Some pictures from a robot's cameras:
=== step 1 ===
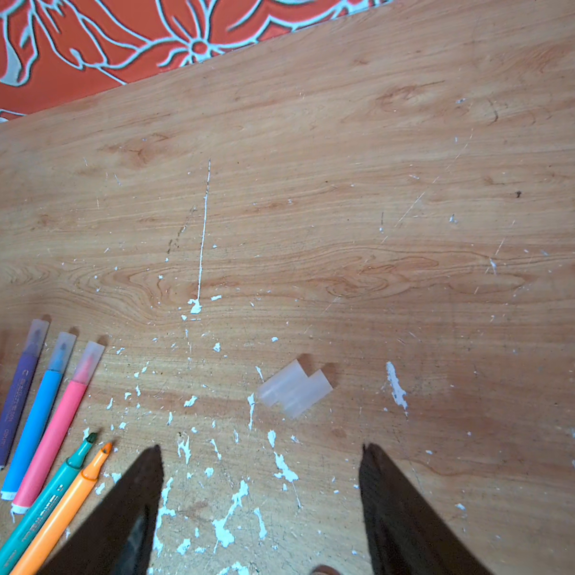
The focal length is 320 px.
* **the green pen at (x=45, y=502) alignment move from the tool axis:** 0.166 metres to the left, 0.172 metres down
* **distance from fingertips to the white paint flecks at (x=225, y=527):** 0.158 metres
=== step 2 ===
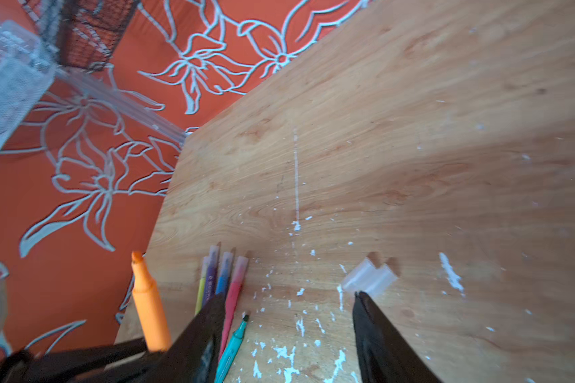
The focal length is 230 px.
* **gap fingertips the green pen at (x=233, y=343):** 0.254 metres
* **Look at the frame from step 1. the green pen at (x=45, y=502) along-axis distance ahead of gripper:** 0.091 metres
